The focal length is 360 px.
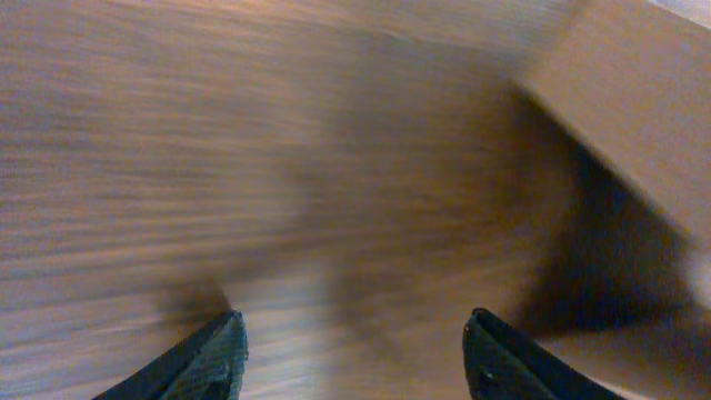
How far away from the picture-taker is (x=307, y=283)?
0.108 meters

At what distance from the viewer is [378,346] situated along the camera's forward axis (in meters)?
0.119

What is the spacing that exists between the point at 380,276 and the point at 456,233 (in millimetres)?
34

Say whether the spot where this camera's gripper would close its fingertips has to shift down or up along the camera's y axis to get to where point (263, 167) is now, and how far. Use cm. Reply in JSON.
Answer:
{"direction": "up", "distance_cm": 4.3}

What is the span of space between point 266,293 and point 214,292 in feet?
0.045

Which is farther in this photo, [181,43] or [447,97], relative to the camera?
[447,97]

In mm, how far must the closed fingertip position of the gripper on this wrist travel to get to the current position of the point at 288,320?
22

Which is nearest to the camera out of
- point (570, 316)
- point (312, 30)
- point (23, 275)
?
point (23, 275)

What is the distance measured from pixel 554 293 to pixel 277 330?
0.402ft

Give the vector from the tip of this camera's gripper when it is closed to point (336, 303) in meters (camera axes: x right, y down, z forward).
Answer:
(-0.006, -0.002, 0.017)

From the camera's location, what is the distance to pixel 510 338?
74 millimetres

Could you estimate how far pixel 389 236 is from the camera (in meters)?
0.121

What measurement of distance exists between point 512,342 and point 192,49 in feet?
0.340

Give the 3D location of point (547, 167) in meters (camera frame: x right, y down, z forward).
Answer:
(0.082, -0.014, 0.155)

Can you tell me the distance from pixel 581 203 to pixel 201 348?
167 mm

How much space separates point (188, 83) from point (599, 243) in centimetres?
18.6

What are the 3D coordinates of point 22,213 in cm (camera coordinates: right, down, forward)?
(-7.5, 0.3, 8.0)

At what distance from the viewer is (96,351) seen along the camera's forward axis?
0.281 feet

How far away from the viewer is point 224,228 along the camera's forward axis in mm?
98

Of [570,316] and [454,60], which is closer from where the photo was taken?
[454,60]

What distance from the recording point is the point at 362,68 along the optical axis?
0.116 metres

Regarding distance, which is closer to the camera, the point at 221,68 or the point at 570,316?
the point at 221,68

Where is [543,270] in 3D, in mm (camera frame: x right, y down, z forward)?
(80, 30, 154)

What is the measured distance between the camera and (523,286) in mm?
149

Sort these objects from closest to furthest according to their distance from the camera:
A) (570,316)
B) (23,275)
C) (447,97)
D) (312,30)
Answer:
(23,275), (312,30), (447,97), (570,316)

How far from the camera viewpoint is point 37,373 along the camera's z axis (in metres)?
0.081

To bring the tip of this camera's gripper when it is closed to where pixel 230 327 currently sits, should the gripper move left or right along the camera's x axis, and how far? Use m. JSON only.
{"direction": "left", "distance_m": 0.030}
